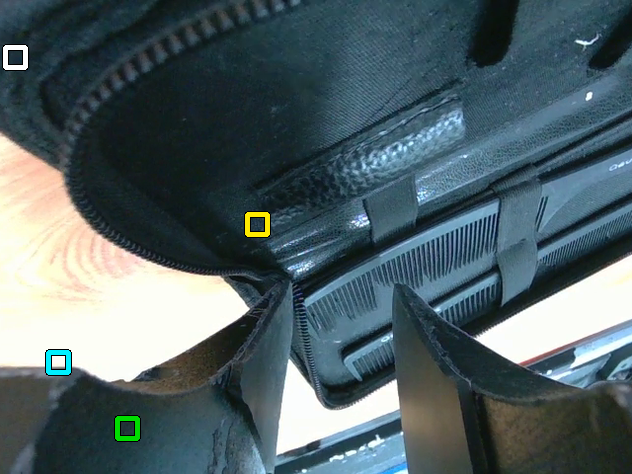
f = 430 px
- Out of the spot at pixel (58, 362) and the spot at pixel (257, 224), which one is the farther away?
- the spot at pixel (58, 362)
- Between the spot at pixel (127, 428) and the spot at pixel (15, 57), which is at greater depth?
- the spot at pixel (15, 57)
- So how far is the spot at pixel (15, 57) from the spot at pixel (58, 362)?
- 4.1 in
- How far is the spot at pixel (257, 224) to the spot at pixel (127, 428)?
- 3.5 in
